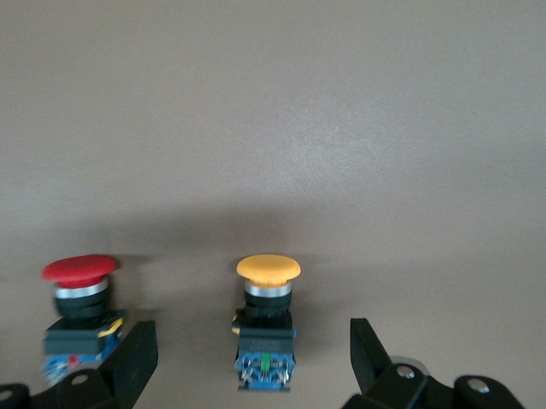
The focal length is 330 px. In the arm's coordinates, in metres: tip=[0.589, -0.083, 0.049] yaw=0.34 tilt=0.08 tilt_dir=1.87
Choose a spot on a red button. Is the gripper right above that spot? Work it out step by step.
Red button: at (78, 272)
Spot straight below the gripper: (256, 301)
Offset right in the picture ≈ -0.107 m
Offset up in the picture ≈ 0.020 m
Picture right, in the arm's axes = (cos(yaw), sin(yaw)) = (cos(0.34), sin(0.34)) = (0.943, 0.333)
Picture up, in the arm's axes = (-sin(yaw), cos(yaw)) = (-0.333, 0.943)
Move = offset right · picture right + offset up · picture up = -0.107 · (0.943, 0.333) + 0.020 · (-0.333, 0.943) = (-0.108, -0.017) m
New position = tip + move = (0.589, -0.083) + (-0.108, -0.017) = (0.481, -0.100) m
Length of the move = √((-0.108)² + (-0.017)²) = 0.109 m
Lined up (within 0.02 m)? 0.109 ≥ 0.02, so no
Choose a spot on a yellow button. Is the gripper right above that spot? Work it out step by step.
Yellow button: at (266, 270)
Spot straight below the gripper: (256, 301)
Offset right in the picture ≈ 0.007 m
Offset up in the picture ≈ 0.019 m
Picture right, in the arm's axes = (cos(yaw), sin(yaw)) = (cos(0.34), sin(0.34)) = (0.943, 0.333)
Picture up, in the arm's axes = (-sin(yaw), cos(yaw)) = (-0.333, 0.943)
Move = offset right · picture right + offset up · picture up = 0.007 · (0.943, 0.333) + 0.019 · (-0.333, 0.943) = (0.000, 0.020) m
New position = tip + move = (0.589, -0.083) + (0.000, 0.020) = (0.589, -0.063) m
Length of the move = √(0.000² + 0.020²) = 0.02000 m
Lined up (within 0.02 m)? 0.02000 ≥ 0.02, so no
